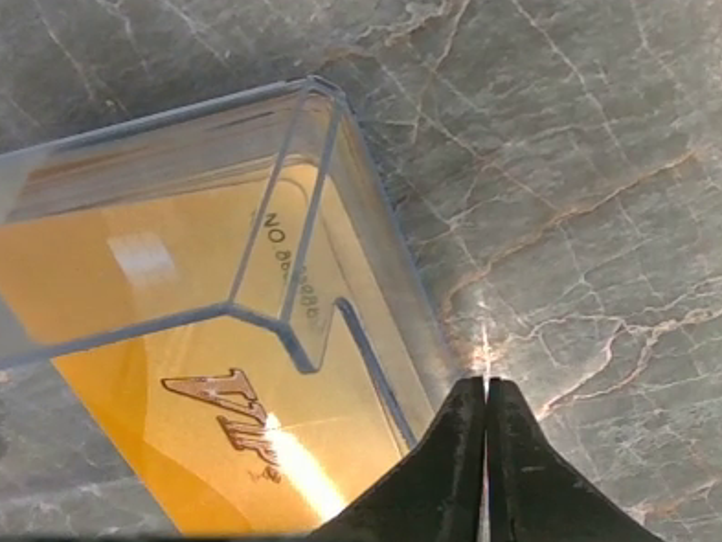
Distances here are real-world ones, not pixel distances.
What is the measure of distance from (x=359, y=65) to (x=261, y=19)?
0.056 feet

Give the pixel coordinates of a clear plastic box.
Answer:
[72, 208]

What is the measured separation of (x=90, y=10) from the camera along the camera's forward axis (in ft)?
0.456

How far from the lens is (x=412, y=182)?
152mm

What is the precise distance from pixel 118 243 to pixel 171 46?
0.037m

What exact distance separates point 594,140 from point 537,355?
0.055m

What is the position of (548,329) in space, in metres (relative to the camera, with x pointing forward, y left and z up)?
(0.171, -0.041, -0.013)

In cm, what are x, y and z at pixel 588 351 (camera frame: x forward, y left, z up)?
(17.4, -5.2, -1.8)

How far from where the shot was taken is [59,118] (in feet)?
0.501

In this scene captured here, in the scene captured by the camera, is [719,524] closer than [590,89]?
No

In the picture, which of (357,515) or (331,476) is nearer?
(357,515)

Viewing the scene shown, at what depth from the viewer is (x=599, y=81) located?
0.134 m

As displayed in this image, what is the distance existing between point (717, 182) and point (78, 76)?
0.382ft

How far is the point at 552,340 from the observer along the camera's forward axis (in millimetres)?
173

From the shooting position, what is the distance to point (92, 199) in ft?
0.442

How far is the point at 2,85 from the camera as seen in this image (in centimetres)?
15.0

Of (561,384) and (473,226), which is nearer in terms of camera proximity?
(473,226)

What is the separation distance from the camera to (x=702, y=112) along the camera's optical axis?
0.444ft
